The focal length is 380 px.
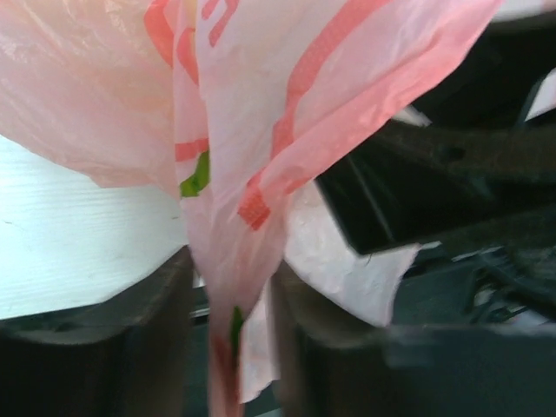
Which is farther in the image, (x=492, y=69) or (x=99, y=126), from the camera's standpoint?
(x=99, y=126)

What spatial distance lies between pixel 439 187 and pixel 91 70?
19.4 centimetres

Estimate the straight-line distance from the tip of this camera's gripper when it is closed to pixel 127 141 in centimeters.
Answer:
12.7

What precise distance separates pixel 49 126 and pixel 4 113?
0.078 feet

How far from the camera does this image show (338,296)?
38.2 cm

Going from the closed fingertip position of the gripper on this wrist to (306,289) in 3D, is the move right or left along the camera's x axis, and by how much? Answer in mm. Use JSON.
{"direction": "right", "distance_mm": 26}

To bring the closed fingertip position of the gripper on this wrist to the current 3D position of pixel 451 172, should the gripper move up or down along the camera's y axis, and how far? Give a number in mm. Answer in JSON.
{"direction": "up", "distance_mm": 30}

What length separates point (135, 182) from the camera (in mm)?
246

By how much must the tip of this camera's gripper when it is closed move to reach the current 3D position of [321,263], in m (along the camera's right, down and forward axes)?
(0.059, 0.033, 0.207)

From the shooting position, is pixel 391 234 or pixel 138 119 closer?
pixel 391 234

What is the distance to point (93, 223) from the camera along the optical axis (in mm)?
244

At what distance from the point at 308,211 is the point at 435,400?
293 mm

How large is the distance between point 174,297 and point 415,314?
41.9cm

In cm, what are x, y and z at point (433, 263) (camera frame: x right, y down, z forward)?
(17.7, 6.3, 44.6)

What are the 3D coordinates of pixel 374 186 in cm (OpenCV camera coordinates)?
(3.9, -0.9, 15.6)

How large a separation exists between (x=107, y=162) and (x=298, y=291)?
180mm

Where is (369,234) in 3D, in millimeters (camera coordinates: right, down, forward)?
(39, 11, 167)

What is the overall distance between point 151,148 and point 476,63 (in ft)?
0.59

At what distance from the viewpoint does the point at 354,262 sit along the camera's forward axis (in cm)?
37.5

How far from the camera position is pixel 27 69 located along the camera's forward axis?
0.641 ft

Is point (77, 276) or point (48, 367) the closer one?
point (48, 367)

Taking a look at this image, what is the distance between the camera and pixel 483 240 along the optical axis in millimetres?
126

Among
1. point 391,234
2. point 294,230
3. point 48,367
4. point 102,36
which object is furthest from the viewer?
point 294,230

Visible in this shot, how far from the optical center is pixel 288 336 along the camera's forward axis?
0.08 meters

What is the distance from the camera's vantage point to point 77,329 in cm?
6.5

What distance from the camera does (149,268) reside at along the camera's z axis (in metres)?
0.28

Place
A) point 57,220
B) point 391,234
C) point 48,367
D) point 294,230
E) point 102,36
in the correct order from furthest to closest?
point 294,230 → point 57,220 → point 102,36 → point 391,234 → point 48,367
